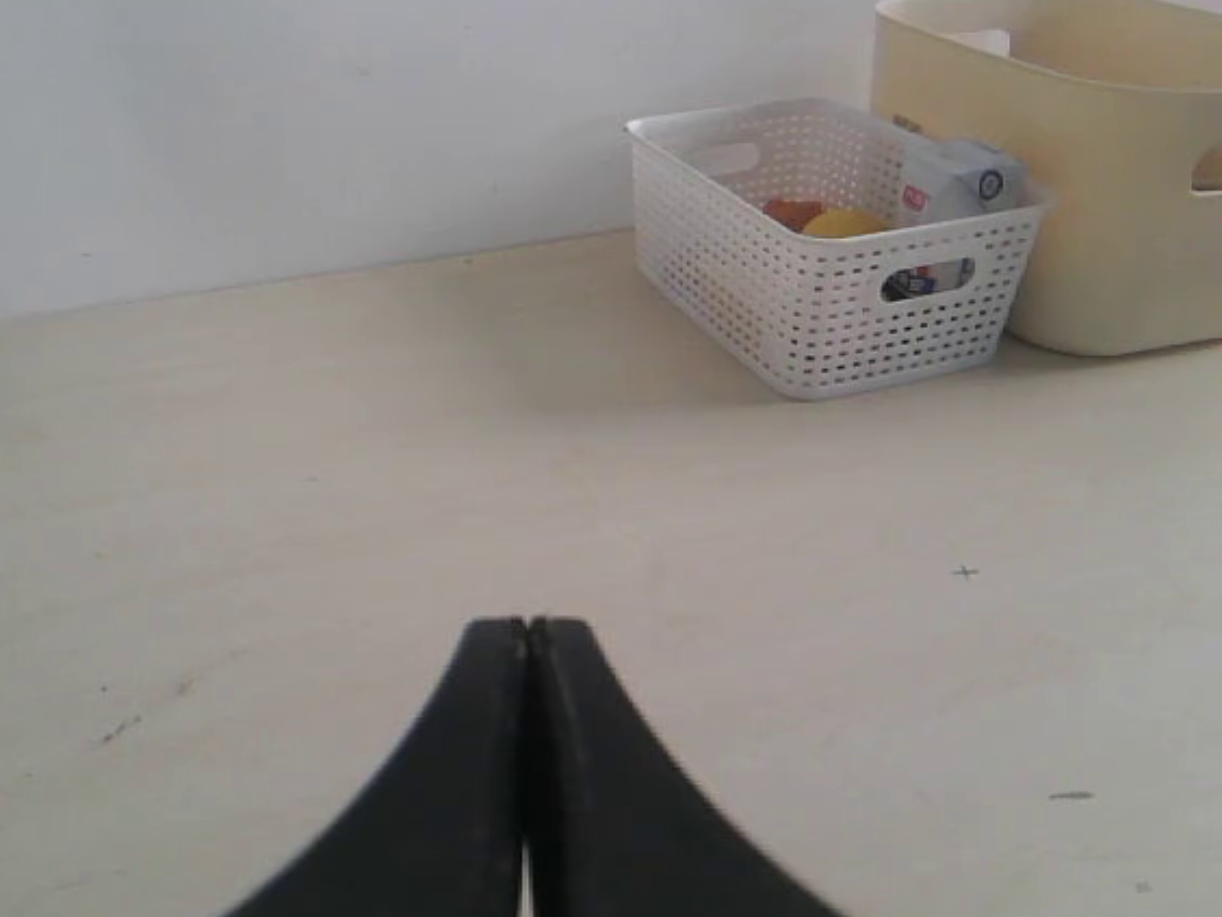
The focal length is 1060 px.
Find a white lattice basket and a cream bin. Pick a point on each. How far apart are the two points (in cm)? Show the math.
White lattice basket: pixel (830, 246), depth ≈ 48.7 cm
Cream bin: pixel (1080, 155), depth ≈ 52.1 cm
Difference across the image ≈ 13.8 cm
Depth difference = 52.1 - 48.7 = 3.4 cm
Total distance = sqrt(difference across the image^2 + depth difference^2) = sqrt(13.8^2 + 3.4^2) = 14.2 cm
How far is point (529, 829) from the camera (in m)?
0.101
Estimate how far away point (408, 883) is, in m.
0.068
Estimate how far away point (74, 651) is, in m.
0.401
